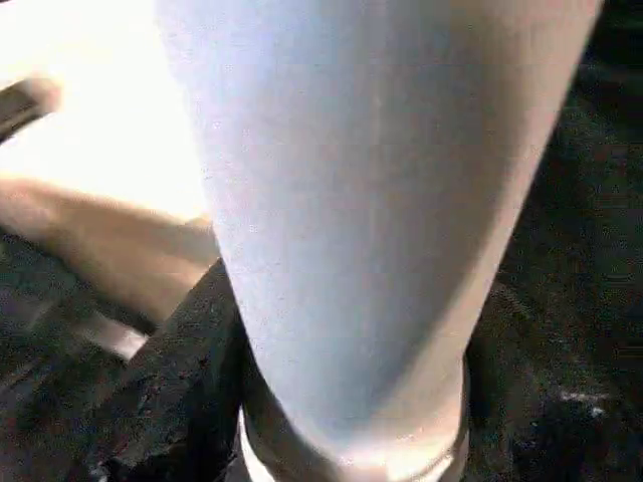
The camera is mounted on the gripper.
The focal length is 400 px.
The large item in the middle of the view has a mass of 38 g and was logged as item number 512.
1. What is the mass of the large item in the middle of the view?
Its mass is 38 g.
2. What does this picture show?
It is a blurry close-up of a smooth, pale tapered object that looks like a tube, with dark shapes around its lower end and a bright area to the left.
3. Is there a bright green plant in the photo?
No, there is no bright green plant in the photo.
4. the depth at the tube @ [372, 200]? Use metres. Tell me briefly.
0.048 m, roughly.
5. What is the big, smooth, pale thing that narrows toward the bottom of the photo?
A tube-like object
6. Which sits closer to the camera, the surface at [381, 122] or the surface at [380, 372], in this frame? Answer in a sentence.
The surface at [381, 122] is closest.
